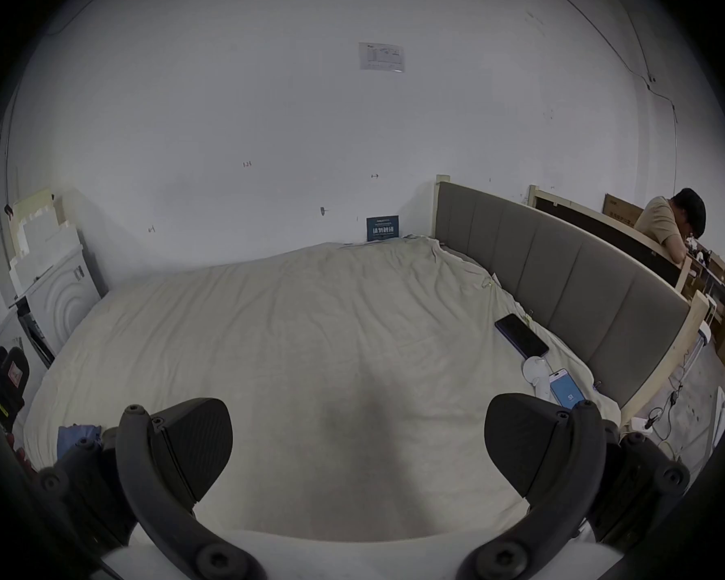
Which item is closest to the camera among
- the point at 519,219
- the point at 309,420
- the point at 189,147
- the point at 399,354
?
the point at 309,420

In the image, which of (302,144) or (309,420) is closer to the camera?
(309,420)

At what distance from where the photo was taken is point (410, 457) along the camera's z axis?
0.334 m

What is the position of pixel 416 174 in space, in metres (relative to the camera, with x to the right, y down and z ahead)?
(0.284, -0.602, 1.092)

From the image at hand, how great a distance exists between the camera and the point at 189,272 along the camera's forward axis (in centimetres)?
98.5

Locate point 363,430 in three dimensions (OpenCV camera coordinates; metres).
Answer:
(0.003, 0.264, 0.384)

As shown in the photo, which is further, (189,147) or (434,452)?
(189,147)

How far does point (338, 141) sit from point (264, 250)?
66.2 cm

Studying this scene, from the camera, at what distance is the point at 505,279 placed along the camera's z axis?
686mm

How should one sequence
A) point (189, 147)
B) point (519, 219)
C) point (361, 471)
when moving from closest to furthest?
point (361, 471) → point (519, 219) → point (189, 147)

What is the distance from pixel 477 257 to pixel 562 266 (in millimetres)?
384

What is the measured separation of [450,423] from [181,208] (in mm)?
1380

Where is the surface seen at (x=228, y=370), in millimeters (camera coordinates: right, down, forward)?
(-331, 201, 491)

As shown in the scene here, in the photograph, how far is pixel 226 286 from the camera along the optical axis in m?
0.832

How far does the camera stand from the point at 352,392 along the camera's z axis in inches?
17.93

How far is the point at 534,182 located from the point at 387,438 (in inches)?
70.64

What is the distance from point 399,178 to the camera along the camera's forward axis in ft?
3.578

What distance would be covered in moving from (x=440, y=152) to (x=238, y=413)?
4.477 feet

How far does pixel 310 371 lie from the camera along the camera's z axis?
50.3cm

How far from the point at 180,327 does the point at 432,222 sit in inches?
50.09

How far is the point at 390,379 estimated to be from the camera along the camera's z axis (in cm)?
47.8

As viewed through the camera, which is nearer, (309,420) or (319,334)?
(309,420)

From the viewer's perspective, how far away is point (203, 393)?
424 millimetres
